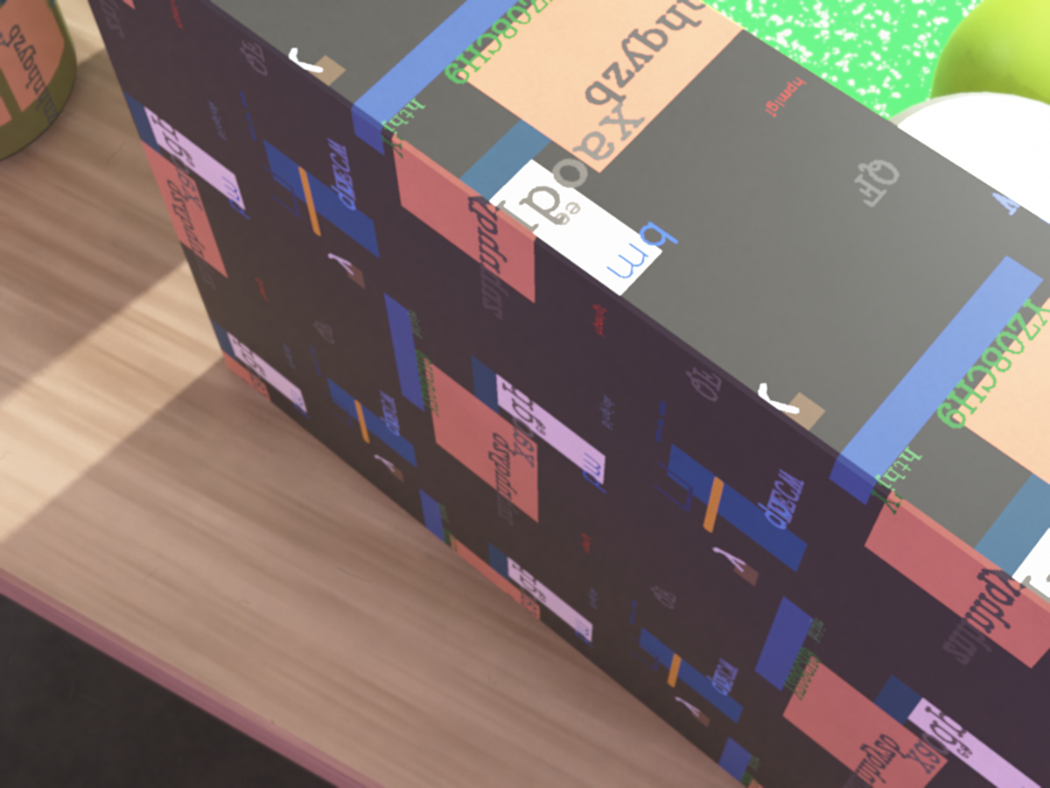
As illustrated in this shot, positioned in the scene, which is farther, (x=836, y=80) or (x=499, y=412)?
(x=836, y=80)

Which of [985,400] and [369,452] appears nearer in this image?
[985,400]

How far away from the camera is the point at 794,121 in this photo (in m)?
0.27

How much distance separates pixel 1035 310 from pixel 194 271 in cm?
23.0

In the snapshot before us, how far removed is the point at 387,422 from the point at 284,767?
895 millimetres

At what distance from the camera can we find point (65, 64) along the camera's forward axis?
0.49 m

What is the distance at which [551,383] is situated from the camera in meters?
0.30

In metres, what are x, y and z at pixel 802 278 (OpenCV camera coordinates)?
(0.044, -0.018, 0.254)

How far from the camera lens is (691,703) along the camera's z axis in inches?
15.16

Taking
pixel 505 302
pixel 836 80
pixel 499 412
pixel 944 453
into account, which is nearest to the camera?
pixel 944 453

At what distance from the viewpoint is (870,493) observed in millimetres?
241

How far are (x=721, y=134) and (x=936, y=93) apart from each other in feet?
0.70

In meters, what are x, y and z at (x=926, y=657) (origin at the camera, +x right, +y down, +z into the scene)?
(0.067, 0.044, 0.271)

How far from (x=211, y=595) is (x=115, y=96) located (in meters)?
0.17

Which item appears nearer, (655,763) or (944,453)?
(944,453)

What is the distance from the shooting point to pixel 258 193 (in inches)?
13.14

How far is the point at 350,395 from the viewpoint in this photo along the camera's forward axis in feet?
1.30

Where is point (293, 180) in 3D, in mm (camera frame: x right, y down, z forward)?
(-45, -41, 314)

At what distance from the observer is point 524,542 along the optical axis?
0.38 metres

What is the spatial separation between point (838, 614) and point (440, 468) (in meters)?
0.13

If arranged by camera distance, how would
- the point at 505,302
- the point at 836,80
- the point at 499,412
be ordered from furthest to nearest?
the point at 836,80
the point at 499,412
the point at 505,302

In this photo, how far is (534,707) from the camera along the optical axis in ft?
1.37

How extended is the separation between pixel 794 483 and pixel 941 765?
0.08 meters
